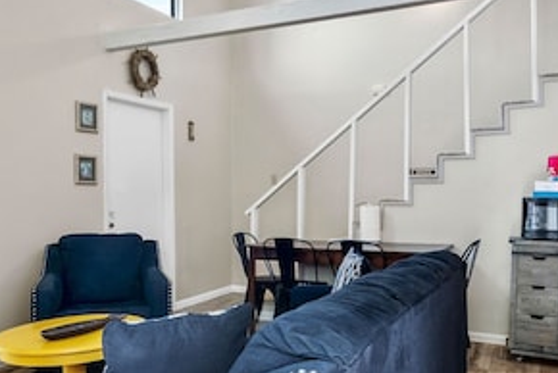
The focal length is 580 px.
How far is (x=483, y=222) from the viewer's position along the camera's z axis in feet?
15.1

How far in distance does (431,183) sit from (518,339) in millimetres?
1350

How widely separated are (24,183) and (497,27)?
4285 mm

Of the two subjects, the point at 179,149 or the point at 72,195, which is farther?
the point at 179,149

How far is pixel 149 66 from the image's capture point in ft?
17.5

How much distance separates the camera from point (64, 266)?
13.5ft

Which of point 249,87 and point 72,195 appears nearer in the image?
point 72,195

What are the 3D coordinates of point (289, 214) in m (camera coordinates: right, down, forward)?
(0.10, 0.29, 5.99)

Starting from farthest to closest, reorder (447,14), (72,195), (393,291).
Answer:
1. (447,14)
2. (72,195)
3. (393,291)

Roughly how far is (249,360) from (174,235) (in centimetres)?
434

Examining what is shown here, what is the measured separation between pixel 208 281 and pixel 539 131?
11.7 feet

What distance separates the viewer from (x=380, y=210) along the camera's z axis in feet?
16.1

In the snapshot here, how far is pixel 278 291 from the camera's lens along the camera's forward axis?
4.61 meters

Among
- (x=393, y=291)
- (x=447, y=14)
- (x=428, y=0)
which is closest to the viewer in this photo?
(x=393, y=291)

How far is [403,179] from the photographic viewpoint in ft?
18.2

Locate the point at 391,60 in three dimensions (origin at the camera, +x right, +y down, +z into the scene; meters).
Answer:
(1.13, -1.28, 5.96)

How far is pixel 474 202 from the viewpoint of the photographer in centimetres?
464

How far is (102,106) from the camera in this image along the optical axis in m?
4.83

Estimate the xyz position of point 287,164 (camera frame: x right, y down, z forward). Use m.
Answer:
(0.09, -0.24, 6.45)

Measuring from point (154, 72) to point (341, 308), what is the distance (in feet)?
13.9

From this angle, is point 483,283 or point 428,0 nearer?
point 428,0

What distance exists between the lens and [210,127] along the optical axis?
6.34m

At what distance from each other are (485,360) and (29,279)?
3307mm
